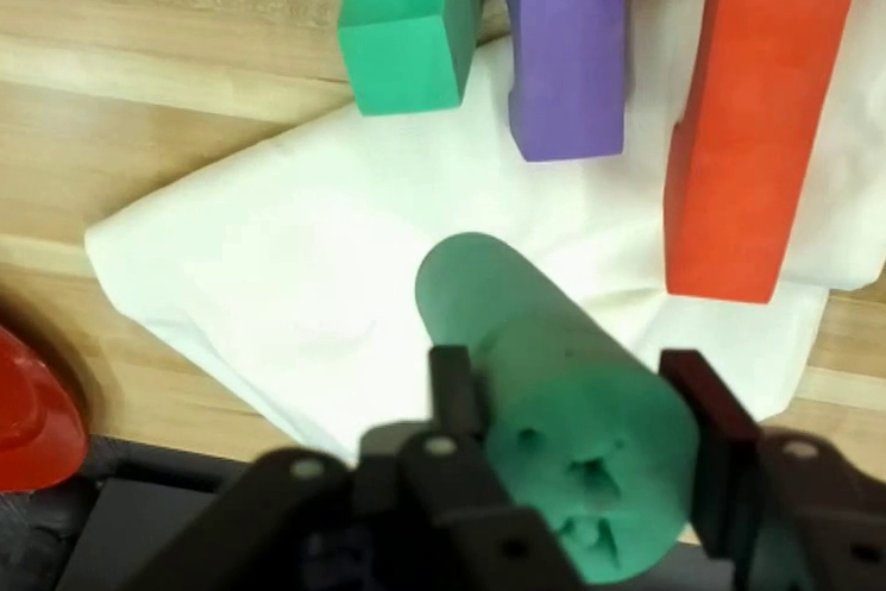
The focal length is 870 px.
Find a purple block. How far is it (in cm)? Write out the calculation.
Pixel: (569, 48)
Edges: (514, 48), (625, 42)
Size in pixels = sqrt((625 - 514)**2 + (48 - 42)**2) = 111 px
Actual size ~ 3.9 cm
Depth = focal length * actual size / size in pixels = 870 * 3.9 / 111 = 30.6 cm
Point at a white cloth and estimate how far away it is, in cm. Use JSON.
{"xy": [269, 262], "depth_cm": 43.0}
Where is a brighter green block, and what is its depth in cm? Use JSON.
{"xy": [407, 12], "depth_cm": 28.4}
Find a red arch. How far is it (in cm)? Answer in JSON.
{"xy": [758, 119], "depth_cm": 26.7}
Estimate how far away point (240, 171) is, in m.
0.411
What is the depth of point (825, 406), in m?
0.487
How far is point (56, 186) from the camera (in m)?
0.465
